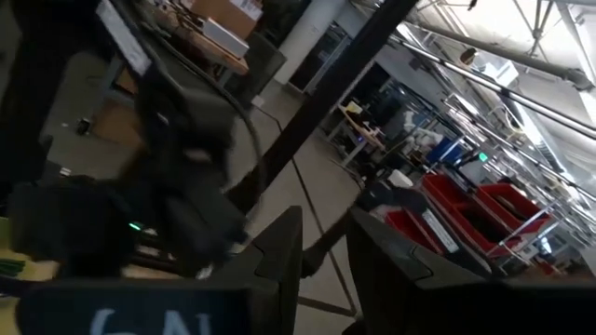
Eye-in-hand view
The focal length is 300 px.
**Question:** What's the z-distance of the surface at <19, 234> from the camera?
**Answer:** ~0.8ft.

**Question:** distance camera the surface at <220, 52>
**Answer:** ~6.1ft.

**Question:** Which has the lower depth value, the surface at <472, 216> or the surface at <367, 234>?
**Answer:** The surface at <367, 234>.

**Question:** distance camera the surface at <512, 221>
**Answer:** ~9.0ft.

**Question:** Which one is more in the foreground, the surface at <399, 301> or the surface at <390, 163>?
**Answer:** The surface at <399, 301>.

